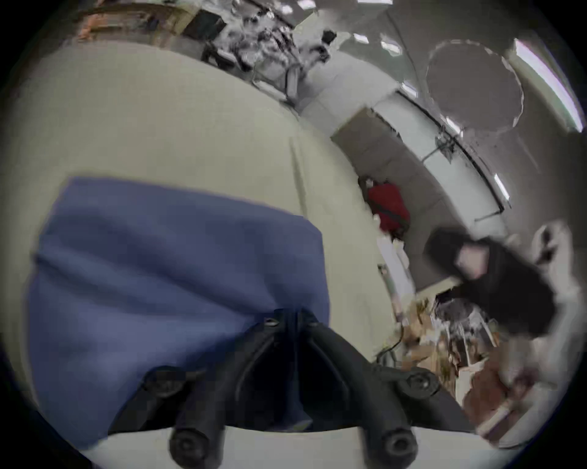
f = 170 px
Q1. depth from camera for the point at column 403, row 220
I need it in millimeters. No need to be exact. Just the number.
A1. 649

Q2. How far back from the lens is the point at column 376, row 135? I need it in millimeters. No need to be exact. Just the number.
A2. 804

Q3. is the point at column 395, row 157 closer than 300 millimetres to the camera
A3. No.

